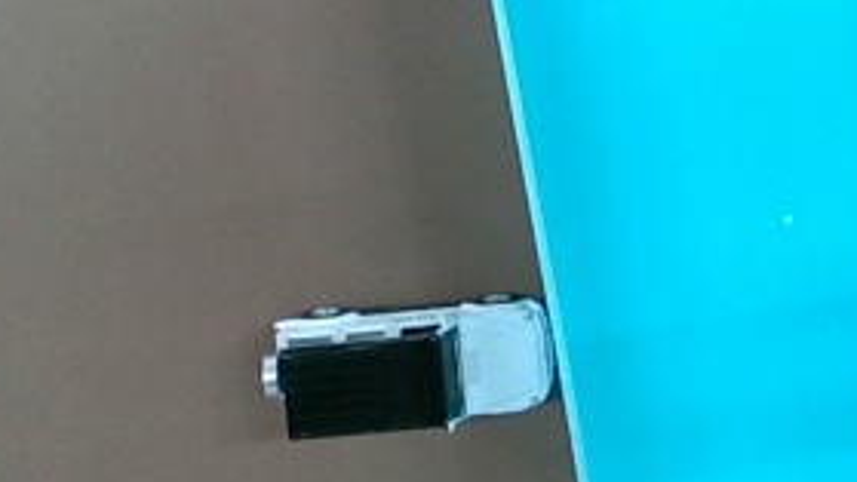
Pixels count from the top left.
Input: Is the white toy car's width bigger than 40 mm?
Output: yes
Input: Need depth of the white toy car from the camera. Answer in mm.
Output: About 516 mm from the camera.
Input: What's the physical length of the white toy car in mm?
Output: It's about 132 mm long.
